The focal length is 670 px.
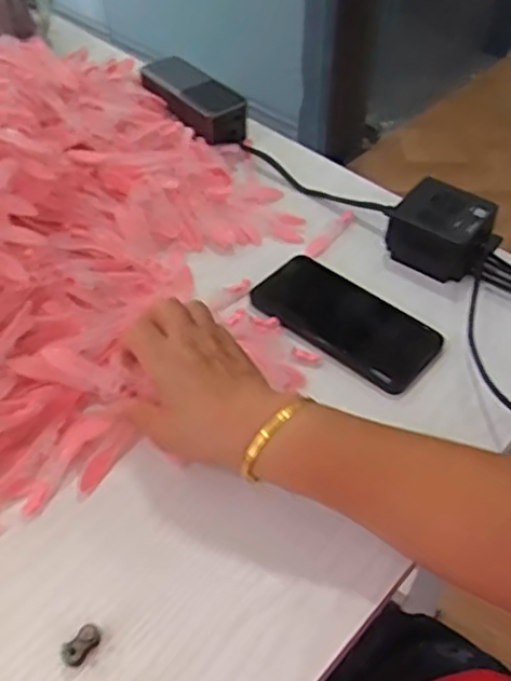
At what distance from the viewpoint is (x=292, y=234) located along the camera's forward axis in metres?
0.650

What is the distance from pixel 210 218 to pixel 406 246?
0.614ft

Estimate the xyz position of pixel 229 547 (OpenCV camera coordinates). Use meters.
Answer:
(-0.016, 0.135, 0.435)

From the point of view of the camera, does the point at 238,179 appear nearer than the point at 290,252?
No

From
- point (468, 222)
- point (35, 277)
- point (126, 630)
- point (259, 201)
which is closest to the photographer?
point (126, 630)

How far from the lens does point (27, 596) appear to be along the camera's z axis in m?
0.421

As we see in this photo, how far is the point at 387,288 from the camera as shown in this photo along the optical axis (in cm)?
59.0

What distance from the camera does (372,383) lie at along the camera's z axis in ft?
1.724

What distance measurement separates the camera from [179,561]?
428mm

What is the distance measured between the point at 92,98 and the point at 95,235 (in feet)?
0.584

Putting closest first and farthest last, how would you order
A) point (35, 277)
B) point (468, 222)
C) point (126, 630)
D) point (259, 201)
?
point (126, 630) < point (35, 277) < point (468, 222) < point (259, 201)

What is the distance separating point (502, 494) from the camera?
370 millimetres

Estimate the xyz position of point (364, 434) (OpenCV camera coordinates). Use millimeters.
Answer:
(68, 58, 411)

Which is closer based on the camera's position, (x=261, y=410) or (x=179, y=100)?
(x=261, y=410)

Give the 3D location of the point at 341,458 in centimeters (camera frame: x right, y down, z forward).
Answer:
(5.3, 7.2, 40.4)

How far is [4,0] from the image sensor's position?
0.806 meters

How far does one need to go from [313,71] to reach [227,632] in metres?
1.756

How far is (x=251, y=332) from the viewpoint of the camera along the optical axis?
549mm

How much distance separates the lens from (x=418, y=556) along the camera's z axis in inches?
15.47

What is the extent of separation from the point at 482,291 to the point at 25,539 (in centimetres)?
42.4

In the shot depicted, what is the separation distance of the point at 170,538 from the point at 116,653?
7.7 centimetres

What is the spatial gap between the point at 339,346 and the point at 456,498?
189mm

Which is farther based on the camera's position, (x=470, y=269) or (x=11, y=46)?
(x=11, y=46)
